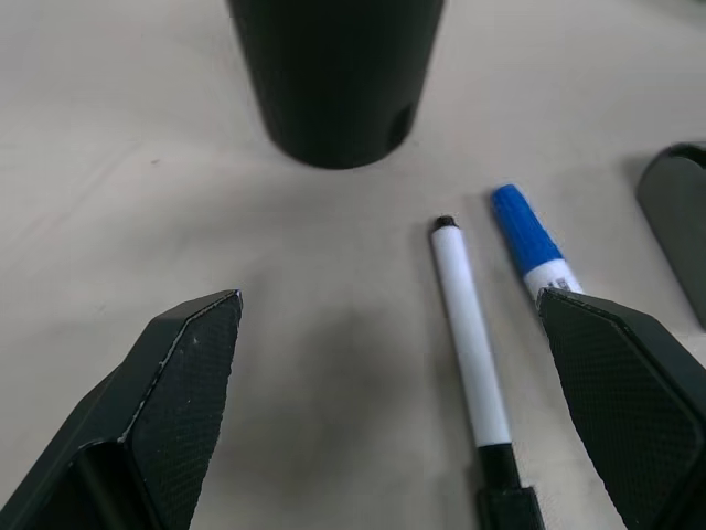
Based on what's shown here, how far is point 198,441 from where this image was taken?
0.246 ft

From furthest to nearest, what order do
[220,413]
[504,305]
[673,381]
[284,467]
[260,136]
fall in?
[260,136] > [504,305] > [284,467] > [220,413] > [673,381]

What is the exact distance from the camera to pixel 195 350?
0.076 meters

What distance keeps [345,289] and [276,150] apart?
65mm

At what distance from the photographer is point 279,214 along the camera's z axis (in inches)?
6.01

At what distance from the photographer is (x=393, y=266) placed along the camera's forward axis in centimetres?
14.3

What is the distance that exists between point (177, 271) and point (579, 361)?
0.384 feet

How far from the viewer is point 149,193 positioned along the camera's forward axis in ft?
0.511

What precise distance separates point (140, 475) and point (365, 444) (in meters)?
0.069

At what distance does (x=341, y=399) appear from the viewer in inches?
4.79

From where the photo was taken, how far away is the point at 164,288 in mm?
137

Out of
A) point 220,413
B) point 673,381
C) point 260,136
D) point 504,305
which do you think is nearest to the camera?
point 673,381

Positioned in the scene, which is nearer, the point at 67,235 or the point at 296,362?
the point at 296,362

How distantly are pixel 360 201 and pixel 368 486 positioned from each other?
9.2cm

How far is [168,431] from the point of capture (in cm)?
6.5

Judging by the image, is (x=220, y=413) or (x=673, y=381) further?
(x=220, y=413)

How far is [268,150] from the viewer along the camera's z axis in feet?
0.545

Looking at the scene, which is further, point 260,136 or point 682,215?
point 260,136

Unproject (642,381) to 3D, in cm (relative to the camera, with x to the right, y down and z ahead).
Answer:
(4.5, 1.8, 6.5)

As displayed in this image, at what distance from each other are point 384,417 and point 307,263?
0.179 ft

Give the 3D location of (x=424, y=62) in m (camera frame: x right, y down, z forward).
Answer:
(0.023, -0.065, 0.139)

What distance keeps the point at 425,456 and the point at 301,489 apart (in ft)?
0.110

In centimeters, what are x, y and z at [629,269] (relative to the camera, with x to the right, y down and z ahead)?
(9.4, 0.2, 14.5)
